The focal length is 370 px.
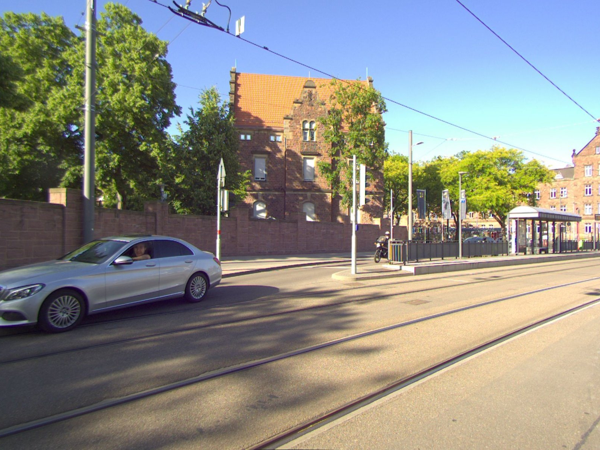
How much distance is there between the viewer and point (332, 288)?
10.1 meters

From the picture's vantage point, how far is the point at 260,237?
22.1 meters

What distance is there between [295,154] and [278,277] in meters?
30.0

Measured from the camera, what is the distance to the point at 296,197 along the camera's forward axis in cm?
4030

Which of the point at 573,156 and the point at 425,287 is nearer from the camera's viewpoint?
the point at 425,287

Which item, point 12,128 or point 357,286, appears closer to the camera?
point 357,286

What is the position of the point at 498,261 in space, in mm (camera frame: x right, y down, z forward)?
(9985, 1745, 18729)

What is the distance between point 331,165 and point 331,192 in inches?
201

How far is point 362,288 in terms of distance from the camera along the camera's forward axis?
391 inches

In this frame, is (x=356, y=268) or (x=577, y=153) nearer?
(x=356, y=268)

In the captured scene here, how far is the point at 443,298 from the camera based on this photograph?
846 centimetres

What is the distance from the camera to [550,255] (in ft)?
76.4

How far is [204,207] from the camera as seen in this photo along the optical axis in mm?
22025

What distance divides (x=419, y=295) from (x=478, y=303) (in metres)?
1.35

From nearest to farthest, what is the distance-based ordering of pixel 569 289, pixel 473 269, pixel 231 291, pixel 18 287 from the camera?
pixel 18 287 < pixel 231 291 < pixel 569 289 < pixel 473 269

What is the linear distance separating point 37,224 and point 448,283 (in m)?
13.2

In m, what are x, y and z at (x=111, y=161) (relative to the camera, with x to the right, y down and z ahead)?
(-13.99, -4.51, 27.19)

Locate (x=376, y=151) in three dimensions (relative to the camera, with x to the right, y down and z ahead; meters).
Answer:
(7.28, -6.72, 35.43)

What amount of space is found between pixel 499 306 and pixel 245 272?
27.2 feet

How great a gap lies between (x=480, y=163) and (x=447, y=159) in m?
9.59

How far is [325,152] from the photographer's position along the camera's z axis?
1609 inches

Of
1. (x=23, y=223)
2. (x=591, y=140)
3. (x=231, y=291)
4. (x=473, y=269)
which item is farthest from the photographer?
(x=591, y=140)

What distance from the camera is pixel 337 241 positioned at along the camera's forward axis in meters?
27.4
